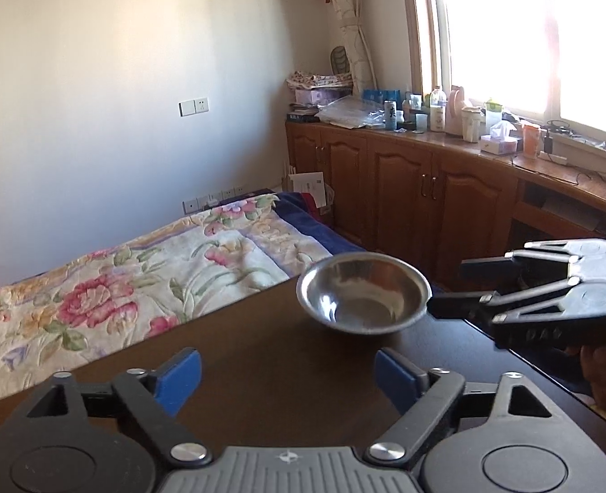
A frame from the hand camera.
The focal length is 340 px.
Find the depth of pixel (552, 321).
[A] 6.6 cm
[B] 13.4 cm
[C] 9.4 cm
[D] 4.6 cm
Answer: B
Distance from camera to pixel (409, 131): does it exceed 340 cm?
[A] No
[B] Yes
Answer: A
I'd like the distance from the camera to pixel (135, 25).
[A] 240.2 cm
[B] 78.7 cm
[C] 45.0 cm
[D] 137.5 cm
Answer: D
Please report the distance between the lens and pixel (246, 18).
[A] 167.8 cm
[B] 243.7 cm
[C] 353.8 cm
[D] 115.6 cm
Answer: A
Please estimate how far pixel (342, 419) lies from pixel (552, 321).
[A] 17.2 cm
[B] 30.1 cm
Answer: A
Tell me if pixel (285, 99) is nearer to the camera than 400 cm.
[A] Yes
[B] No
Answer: A
